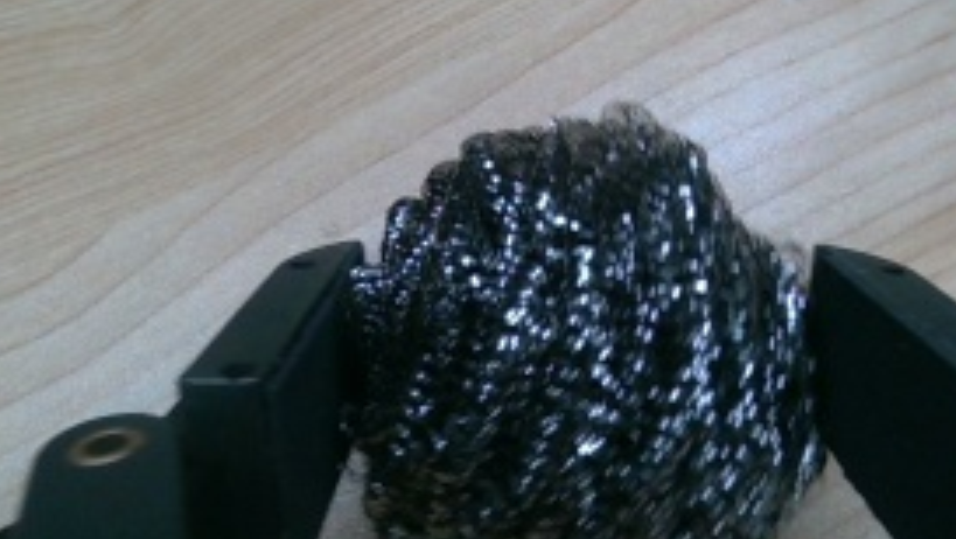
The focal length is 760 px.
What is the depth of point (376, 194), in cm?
13.8
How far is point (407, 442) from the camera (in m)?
0.076
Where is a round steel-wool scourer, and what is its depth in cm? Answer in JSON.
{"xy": [583, 435], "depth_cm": 7.2}
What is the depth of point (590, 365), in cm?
7.2
